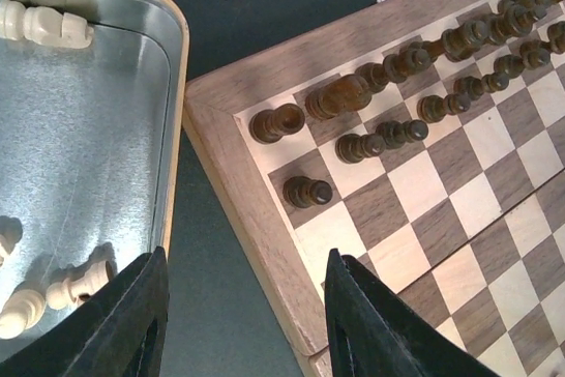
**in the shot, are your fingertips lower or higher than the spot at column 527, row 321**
In the shot, the fingertips appear higher than the spot at column 527, row 321.

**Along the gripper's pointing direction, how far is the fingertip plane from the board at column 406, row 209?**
0.109 m in the pointing direction.

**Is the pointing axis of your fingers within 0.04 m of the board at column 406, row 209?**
No

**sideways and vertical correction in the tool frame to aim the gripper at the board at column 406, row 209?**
You'd move 0.084 m right and 0.059 m down.

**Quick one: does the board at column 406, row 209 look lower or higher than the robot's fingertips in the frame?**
The board at column 406, row 209 is higher in the frame.

